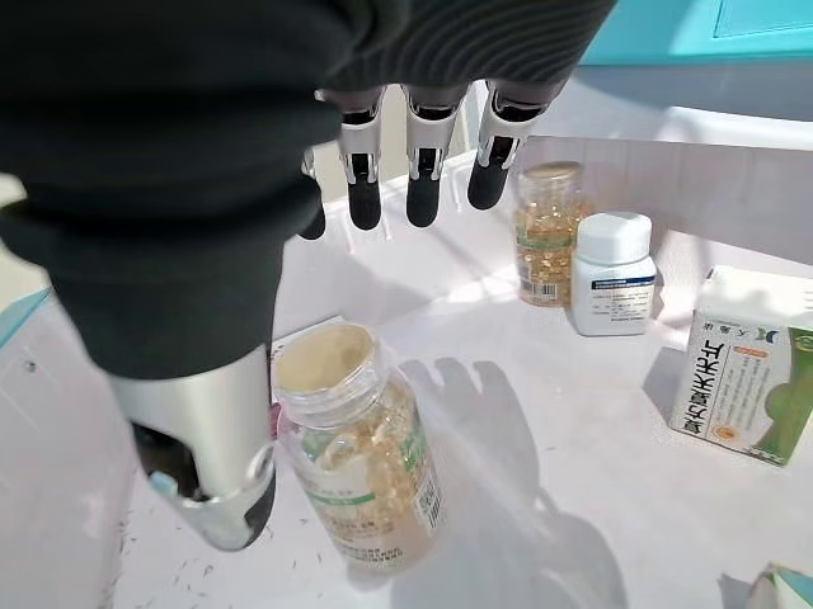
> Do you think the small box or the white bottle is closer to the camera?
the small box
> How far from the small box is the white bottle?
about 8.9 centimeters
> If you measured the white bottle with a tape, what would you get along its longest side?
about 7.6 centimeters
